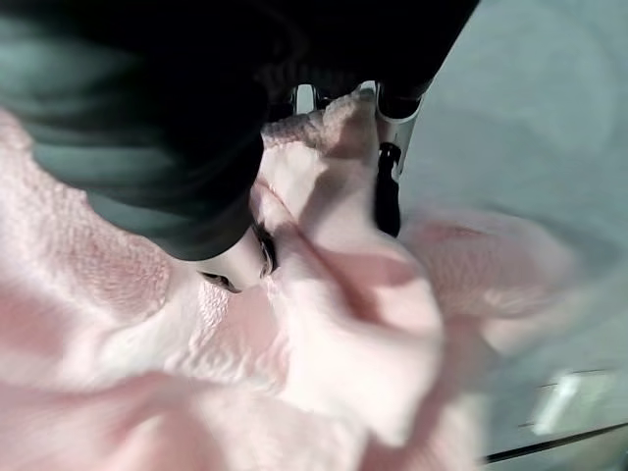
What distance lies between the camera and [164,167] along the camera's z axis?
0.173 feet

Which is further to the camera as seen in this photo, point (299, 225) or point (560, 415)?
point (560, 415)

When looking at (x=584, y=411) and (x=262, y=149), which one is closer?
(x=262, y=149)

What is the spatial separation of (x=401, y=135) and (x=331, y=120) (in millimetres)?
30

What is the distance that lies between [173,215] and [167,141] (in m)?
0.02

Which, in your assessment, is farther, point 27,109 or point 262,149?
point 262,149

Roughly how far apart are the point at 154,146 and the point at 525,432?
1.763 ft

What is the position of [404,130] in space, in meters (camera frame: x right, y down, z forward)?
(0.040, -0.044, 0.117)

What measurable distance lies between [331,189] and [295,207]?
0.56 inches

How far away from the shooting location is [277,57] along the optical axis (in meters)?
0.06

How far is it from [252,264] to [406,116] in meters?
0.07

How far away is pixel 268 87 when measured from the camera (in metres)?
0.07

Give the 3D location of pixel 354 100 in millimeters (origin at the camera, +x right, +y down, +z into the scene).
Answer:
(18, -49, 103)

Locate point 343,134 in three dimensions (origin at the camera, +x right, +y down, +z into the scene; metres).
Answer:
(0.016, -0.039, 0.107)

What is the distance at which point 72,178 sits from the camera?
5.1 cm

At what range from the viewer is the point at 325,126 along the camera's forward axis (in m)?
0.11

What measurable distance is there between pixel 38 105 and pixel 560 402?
0.56 metres

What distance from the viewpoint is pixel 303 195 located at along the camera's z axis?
0.11 meters

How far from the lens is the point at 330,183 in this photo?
111 mm

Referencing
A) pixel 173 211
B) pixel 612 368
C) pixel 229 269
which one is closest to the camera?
pixel 173 211

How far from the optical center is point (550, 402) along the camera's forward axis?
39.3 cm

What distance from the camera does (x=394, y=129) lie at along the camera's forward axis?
11.3cm

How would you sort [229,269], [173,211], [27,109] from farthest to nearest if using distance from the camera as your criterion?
[229,269] > [173,211] > [27,109]
